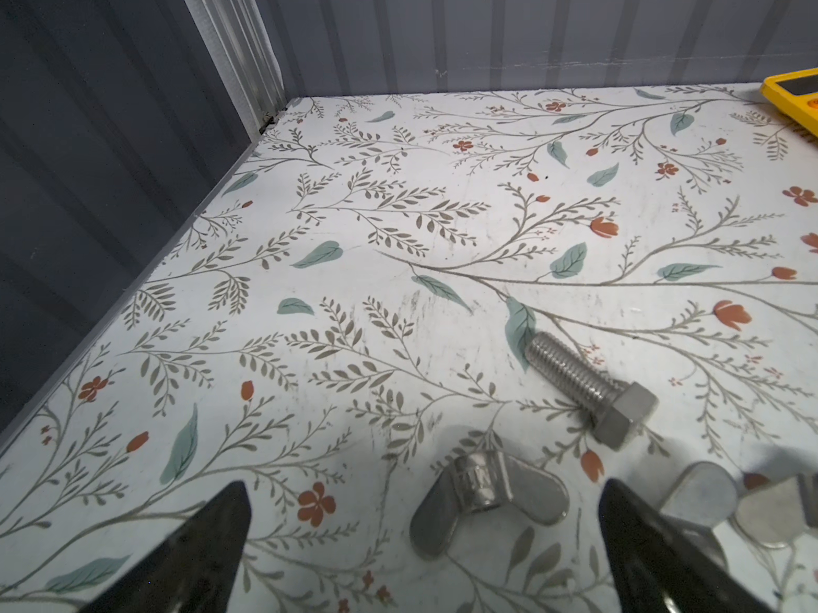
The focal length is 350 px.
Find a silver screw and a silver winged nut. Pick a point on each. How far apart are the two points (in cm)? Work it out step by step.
Silver screw: pixel (589, 390), depth ≈ 14.1 cm
Silver winged nut: pixel (487, 495), depth ≈ 12.1 cm
Difference in the image plane ≈ 5.3 cm
Depth difference = 14.1 − 12.1 = 2.0 cm
Total distance = √(difference in the image plane² + depth difference²) = √(5.3² + 2.0²) = 5.7 cm
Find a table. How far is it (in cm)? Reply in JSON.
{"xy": [301, 204], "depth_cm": 25.8}
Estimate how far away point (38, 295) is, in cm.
23.6
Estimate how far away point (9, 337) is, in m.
0.22
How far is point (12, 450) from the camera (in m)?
0.17
